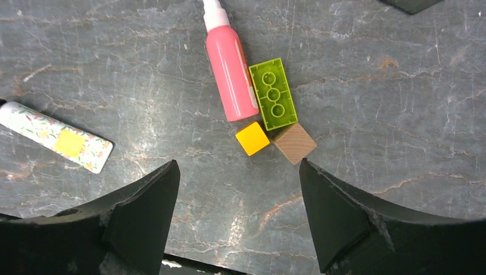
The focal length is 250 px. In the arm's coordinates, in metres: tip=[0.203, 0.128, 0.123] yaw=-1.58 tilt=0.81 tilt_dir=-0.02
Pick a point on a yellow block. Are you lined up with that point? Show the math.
Yellow block: at (252, 137)
Going straight down, the gripper lands at: (239, 145)
Gap right in the image ≈ 0.013 m
Gap up in the image ≈ 0.010 m
Image right, in the arm's axes = (cos(yaw), sin(yaw)) = (cos(-1.58), sin(-1.58)) = (-0.009, -1.000)
Image up, in the arm's axes = (-sin(yaw), cos(yaw)) = (1.000, -0.009)
Move = gap right · image right + gap up · image up = 0.013 · (-0.009, -1.000) + 0.010 · (1.000, -0.009) = (0.010, -0.013) m
New position = tip + move = (0.203, 0.128) + (0.010, -0.013) = (0.213, 0.115) m
Distance to move = √(0.010² + (-0.013)²) = 0.016 m
Lined up (within 0.02 m)? 0.016 < 0.02, so yes
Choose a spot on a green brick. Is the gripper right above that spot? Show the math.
Green brick: at (269, 78)
Going straight down, the gripper lands at: (239, 145)
Gap right in the image ≈ 0.029 m
Gap up in the image ≈ 0.067 m
Image right, in the arm's axes = (cos(yaw), sin(yaw)) = (cos(-1.58), sin(-1.58)) = (-0.009, -1.000)
Image up, in the arm's axes = (-sin(yaw), cos(yaw)) = (1.000, -0.009)
Move = gap right · image right + gap up · image up = 0.029 · (-0.009, -1.000) + 0.067 · (1.000, -0.009) = (0.067, -0.030) m
New position = tip + move = (0.203, 0.128) + (0.067, -0.030) = (0.270, 0.098) m
Distance to move = √(0.067² + (-0.030)²) = 0.073 m
Lined up (within 0.02 m)? 0.073 ≥ 0.02, so no
